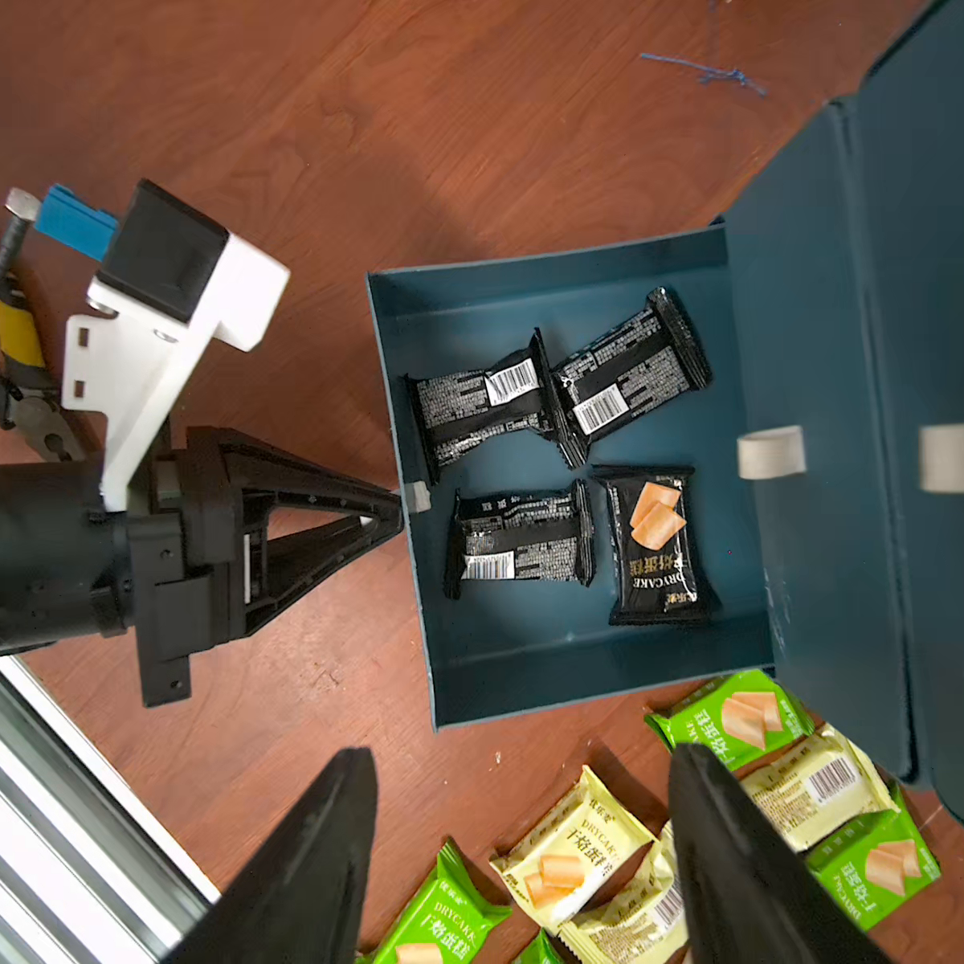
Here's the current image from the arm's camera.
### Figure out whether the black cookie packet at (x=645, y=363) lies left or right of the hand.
Right.

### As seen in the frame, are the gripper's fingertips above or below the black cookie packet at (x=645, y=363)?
Below.

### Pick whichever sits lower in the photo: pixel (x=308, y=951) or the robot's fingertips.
Pixel (x=308, y=951).

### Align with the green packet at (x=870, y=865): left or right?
Right.

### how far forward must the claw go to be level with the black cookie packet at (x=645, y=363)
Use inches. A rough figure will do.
9 in.

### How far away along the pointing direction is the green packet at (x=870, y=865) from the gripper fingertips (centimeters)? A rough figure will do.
11 cm.

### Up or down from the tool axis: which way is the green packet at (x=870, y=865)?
Down.

